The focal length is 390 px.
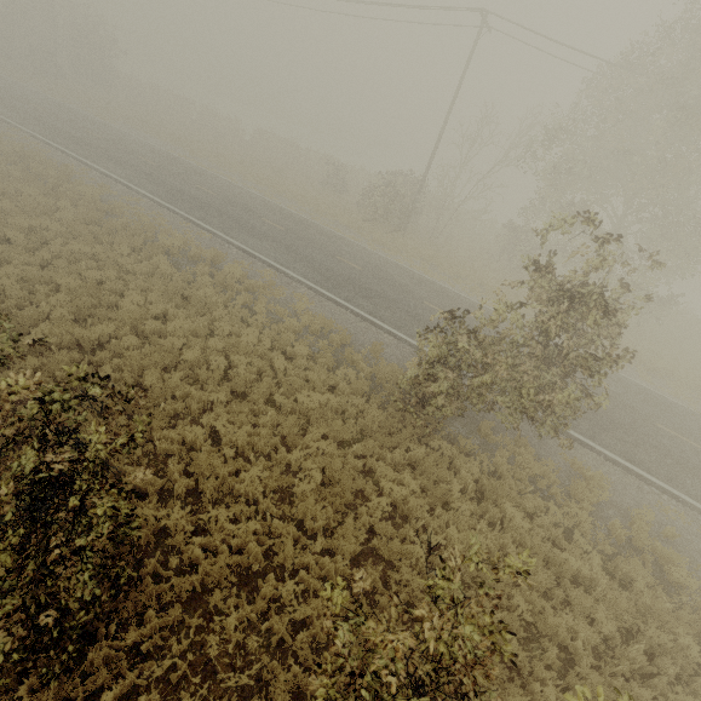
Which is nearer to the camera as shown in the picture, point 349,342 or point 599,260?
point 599,260

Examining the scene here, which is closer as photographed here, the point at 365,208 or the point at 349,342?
the point at 349,342

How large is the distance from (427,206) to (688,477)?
19931 millimetres

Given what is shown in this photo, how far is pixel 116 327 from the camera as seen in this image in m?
10.7

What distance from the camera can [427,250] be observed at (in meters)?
24.0

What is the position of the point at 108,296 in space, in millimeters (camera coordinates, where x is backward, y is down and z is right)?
(-11540, -1613, -7218)

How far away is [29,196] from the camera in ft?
50.8

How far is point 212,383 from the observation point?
9.86 metres

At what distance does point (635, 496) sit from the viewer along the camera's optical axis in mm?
11027

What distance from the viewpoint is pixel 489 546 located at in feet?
26.8

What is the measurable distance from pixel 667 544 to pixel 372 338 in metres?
10.1

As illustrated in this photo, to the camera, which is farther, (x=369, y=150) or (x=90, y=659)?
(x=369, y=150)

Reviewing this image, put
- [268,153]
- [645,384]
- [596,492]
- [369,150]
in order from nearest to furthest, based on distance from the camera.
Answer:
[596,492]
[645,384]
[268,153]
[369,150]

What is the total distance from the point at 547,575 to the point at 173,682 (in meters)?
7.21

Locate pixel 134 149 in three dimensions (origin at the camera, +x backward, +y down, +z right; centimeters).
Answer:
(-2502, -1278, -1375)

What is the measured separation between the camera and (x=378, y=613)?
6.70m

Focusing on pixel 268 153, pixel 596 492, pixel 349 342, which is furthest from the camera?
pixel 268 153

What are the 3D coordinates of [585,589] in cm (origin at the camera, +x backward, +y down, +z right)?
(-830, 519, 510)

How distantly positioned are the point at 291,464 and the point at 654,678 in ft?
25.7

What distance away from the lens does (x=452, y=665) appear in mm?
3241

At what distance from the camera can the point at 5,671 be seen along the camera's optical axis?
4333 millimetres

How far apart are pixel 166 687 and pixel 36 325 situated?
9212mm
